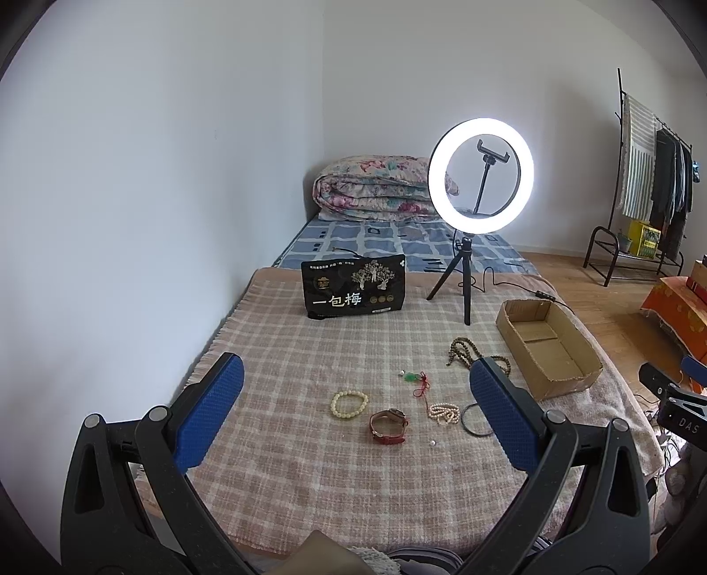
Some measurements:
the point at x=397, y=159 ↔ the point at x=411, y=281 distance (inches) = 32.6
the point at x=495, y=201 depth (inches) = 68.6
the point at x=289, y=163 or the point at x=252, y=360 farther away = point at x=289, y=163
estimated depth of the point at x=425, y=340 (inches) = 22.2
